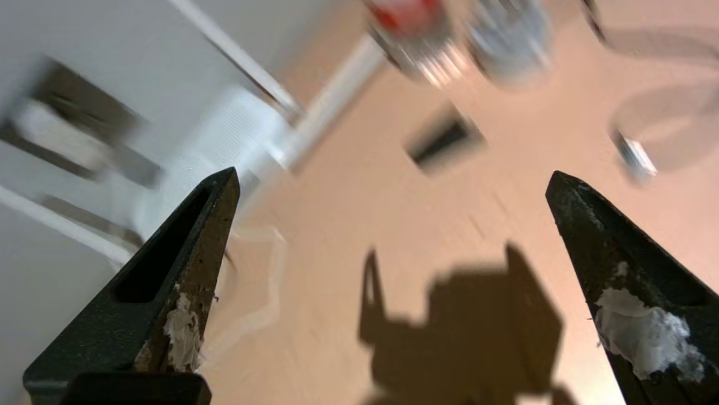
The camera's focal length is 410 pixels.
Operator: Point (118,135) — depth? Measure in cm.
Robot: 41.8 cm
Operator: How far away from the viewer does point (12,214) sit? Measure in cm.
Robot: 39.2 cm
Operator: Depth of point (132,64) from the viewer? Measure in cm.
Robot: 39.4 cm
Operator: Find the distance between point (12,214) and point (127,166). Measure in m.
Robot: 0.109 m
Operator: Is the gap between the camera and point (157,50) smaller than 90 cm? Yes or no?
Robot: Yes
